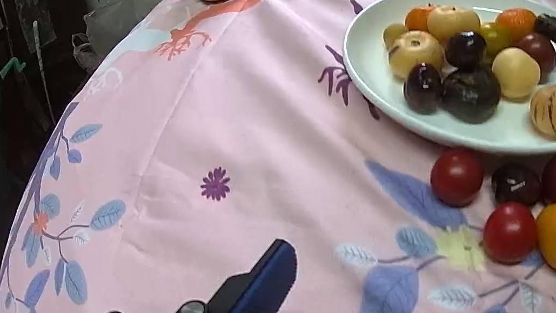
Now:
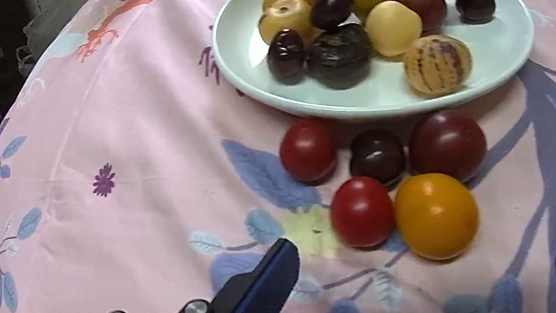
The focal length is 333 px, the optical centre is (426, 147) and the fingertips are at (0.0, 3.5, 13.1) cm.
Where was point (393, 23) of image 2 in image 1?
[519, 69]
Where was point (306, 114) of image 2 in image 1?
[456, 144]
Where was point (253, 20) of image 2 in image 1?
[374, 47]
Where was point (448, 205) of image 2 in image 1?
out of view
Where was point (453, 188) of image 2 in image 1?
out of view
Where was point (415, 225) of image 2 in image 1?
out of view
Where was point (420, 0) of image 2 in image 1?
[536, 49]
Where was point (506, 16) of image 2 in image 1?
out of view
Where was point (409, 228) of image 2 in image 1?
[552, 246]
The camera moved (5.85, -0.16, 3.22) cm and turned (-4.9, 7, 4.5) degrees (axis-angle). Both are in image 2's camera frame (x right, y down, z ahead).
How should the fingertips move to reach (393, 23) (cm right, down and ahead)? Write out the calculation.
Same point in image 1: (519, 69)
Lens distortion: too large to triangulate
Depth ~ 21.3 cm
Right of the camera ~ -2.2 cm
Down from the camera ~ -8.3 cm
Offset = (right, down, depth) - fingertips = (-2.2, -8.3, 21.3) - (0.0, 3.5, 13.1) = (-2.2, -11.8, 8.2) cm
Between the fingers? no
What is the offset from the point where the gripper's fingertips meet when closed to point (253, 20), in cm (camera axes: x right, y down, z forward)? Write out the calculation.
Same point in image 1: (374, 47)
Lens distortion: too large to triangulate
Depth ~ 24.1 cm
Right of the camera ~ -14.7 cm
Down from the camera ~ -10.8 cm
Offset = (right, down, depth) - fingertips = (-14.7, -10.8, 24.1) - (0.0, 3.5, 13.1) = (-14.7, -14.3, 11.0) cm
Between the fingers? no
